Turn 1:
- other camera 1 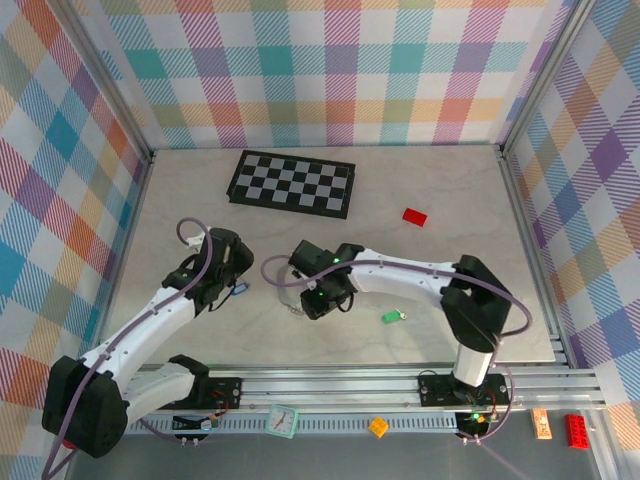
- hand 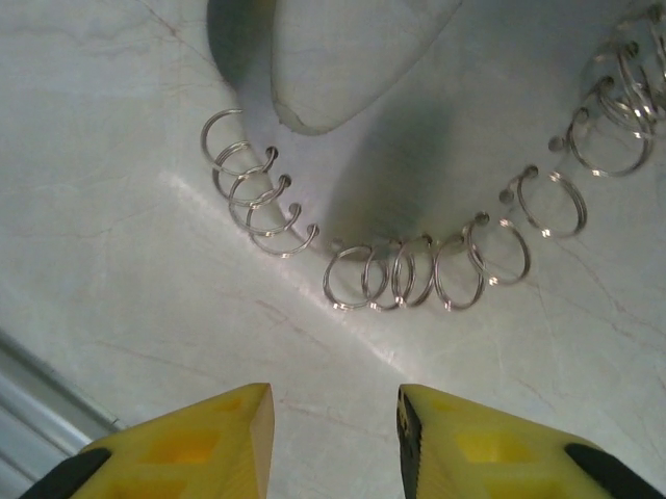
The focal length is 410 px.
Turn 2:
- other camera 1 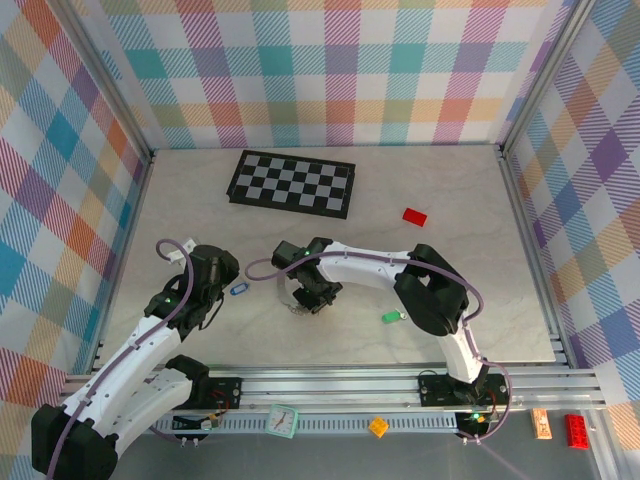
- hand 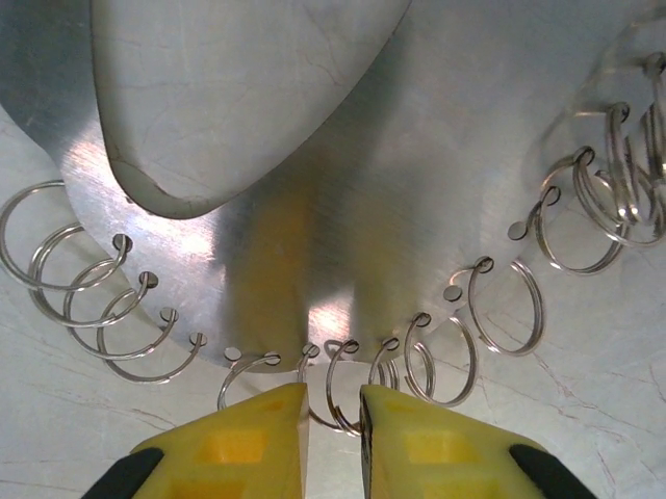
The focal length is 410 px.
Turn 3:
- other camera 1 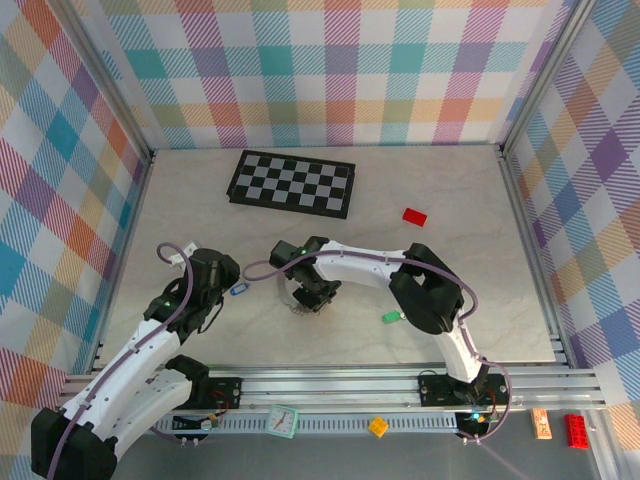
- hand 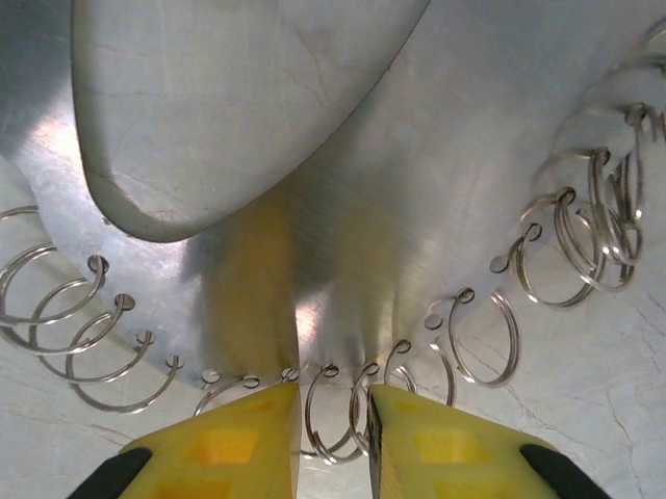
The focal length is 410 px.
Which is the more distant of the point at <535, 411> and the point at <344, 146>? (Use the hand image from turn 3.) the point at <535, 411>
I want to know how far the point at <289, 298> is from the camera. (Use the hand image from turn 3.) around 0.095 m
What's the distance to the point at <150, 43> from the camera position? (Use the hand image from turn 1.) around 0.135 m
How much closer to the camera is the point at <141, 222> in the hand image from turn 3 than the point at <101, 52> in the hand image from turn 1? 0.053 m
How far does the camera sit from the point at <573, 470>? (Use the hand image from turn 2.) around 0.128 m
